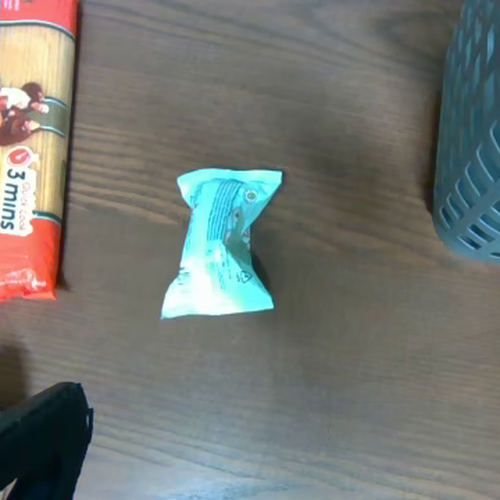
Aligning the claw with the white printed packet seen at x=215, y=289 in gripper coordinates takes 6.9 cm to the left and 9.5 cm down.
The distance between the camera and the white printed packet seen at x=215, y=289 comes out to 32.4 cm.
